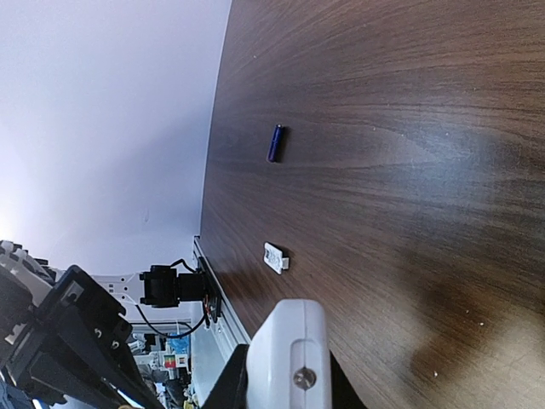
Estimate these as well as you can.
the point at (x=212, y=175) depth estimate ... 25.0 inches.
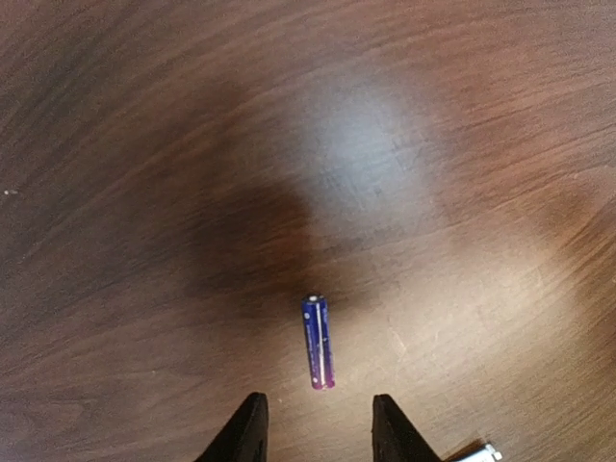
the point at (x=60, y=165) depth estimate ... 5.1 inches.
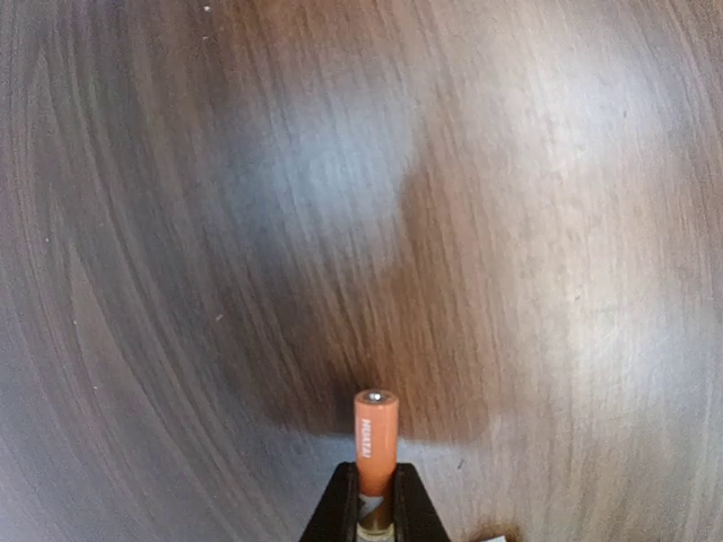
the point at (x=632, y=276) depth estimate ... 3.6 inches.
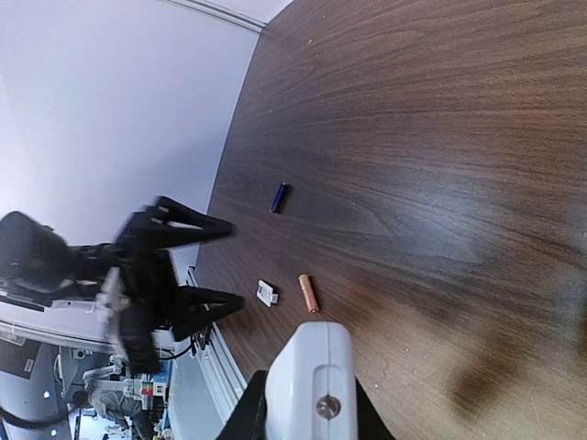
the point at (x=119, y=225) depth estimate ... 28.8 inches.
